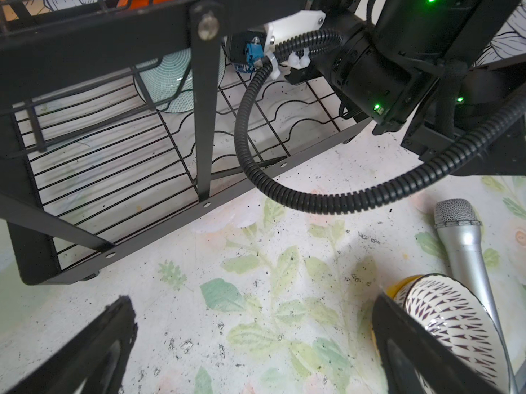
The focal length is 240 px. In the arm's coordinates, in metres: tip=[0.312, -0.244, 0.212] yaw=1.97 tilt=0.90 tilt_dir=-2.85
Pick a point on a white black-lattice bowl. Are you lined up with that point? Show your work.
White black-lattice bowl: at (442, 304)
Going straight down, the gripper lands at: (227, 298)
Offset right in the picture: about 0.229 m
Offset up in the picture: about -0.007 m
Picture right, in the arm's axes = (cos(yaw), sin(yaw)) = (cos(1.97), sin(1.97)) = (-0.389, 0.921)
Picture up, in the arm's axes = (-sin(yaw), cos(yaw)) = (-0.921, -0.389)
Move = offset right * picture right + offset up * picture up = 0.229 * (-0.389, 0.921) + (-0.007) * (-0.921, -0.389) = (-0.083, 0.214) m
Target = tip + move = (0.312, -0.244) + (-0.083, 0.214) = (0.229, -0.030) m
Length of the move = sqrt((-0.083)^2 + 0.214^2) = 0.230 m
Lined up (within 0.02 m)? 0.230 >= 0.02, so no
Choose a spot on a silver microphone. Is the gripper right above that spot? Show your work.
Silver microphone: at (456, 222)
Going straight down, the gripper lands at: (227, 298)
Offset right in the picture: about 0.287 m
Offset up in the picture: about 0.080 m
Picture right, in the arm's axes = (cos(yaw), sin(yaw)) = (cos(1.97), sin(1.97)) = (-0.389, 0.921)
Picture up, in the arm's axes = (-sin(yaw), cos(yaw)) = (-0.921, -0.389)
Move = offset right * picture right + offset up * picture up = 0.287 * (-0.389, 0.921) + 0.080 * (-0.921, -0.389) = (-0.185, 0.233) m
Target = tip + move = (0.312, -0.244) + (-0.185, 0.233) = (0.127, -0.011) m
Length of the move = sqrt((-0.185)^2 + 0.233^2) = 0.298 m
Lined up (within 0.02 m)? 0.298 >= 0.02, so no
